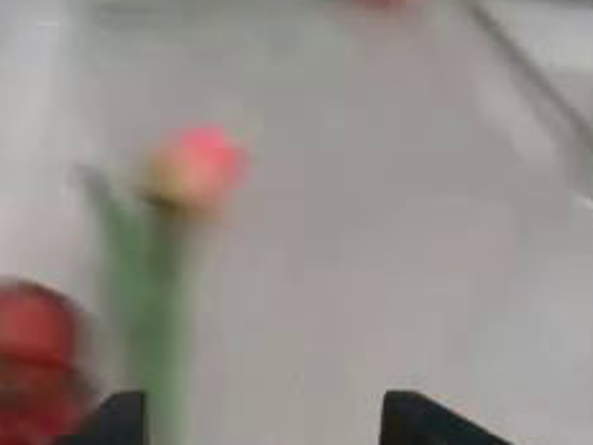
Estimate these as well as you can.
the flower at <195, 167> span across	1.4 in
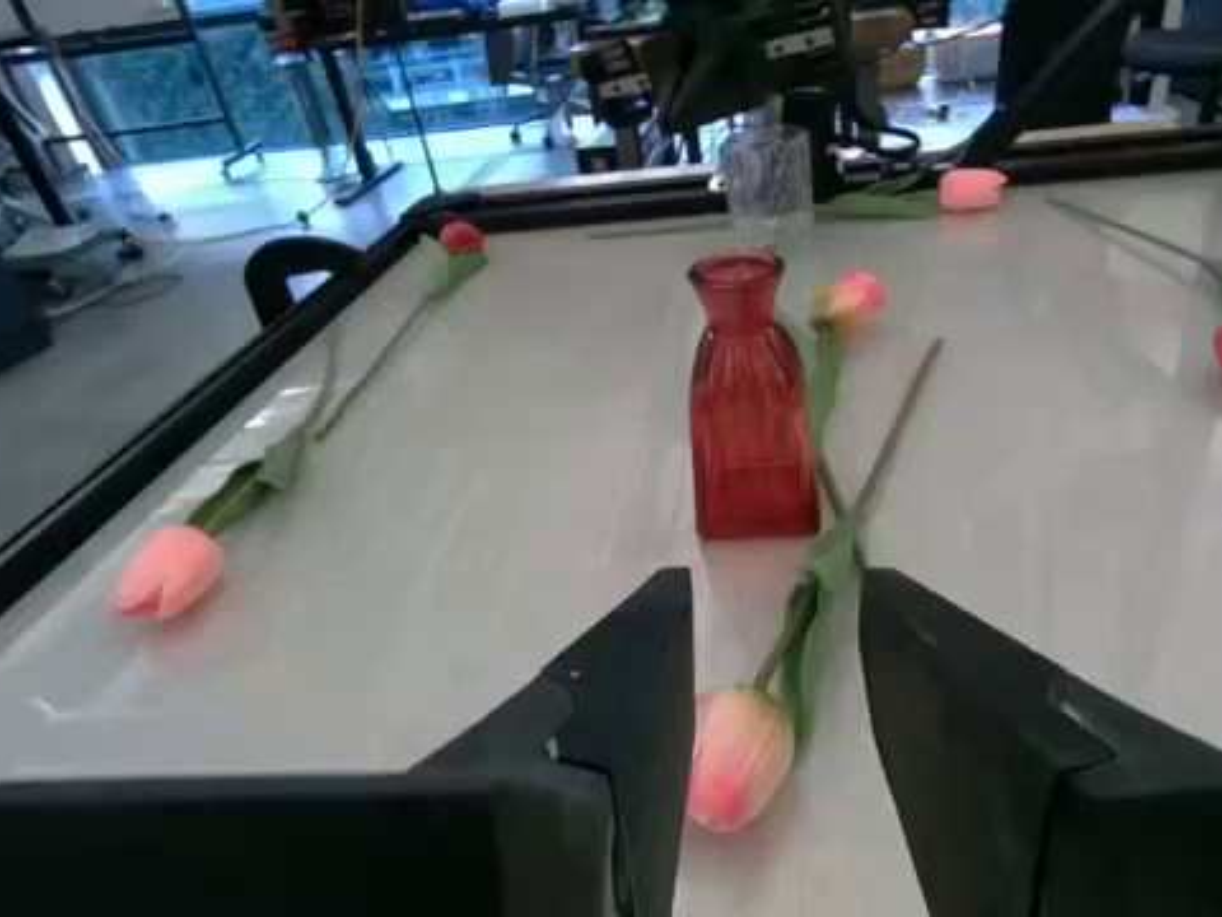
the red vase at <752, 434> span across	1.7 in
